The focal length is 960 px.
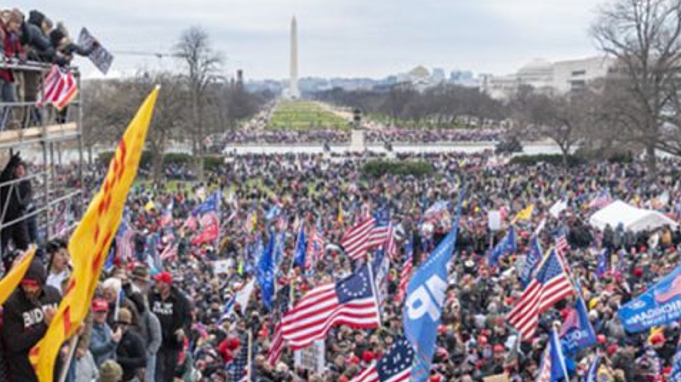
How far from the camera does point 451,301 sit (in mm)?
21061

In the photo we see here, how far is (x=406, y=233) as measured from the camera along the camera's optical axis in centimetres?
3246

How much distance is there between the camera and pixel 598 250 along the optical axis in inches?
1209

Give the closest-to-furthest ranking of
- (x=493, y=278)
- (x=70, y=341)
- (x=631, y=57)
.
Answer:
(x=70, y=341), (x=493, y=278), (x=631, y=57)

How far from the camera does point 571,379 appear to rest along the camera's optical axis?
584 inches

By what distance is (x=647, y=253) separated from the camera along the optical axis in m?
30.1

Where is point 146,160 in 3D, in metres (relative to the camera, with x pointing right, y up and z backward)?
(-13.08, 2.07, -63.75)

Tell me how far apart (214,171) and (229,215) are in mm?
24623

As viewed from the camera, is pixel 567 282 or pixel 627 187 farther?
pixel 627 187

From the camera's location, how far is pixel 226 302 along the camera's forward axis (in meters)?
20.6

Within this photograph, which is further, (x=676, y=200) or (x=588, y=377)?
(x=676, y=200)

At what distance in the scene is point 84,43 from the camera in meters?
14.9

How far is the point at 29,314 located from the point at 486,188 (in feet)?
141

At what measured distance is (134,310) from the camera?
989 centimetres

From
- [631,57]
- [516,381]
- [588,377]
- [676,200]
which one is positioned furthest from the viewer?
[631,57]

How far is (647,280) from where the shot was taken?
2374cm

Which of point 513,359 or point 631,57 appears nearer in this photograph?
point 513,359

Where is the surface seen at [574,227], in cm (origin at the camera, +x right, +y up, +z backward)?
(746, -118, -3228)

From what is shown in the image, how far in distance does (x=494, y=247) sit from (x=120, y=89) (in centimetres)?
4574

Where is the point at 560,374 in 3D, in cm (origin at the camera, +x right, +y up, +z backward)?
(274, -232, -1258)

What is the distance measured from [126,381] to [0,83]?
5.79m

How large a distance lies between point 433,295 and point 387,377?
44.0 inches

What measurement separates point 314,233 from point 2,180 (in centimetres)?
1262
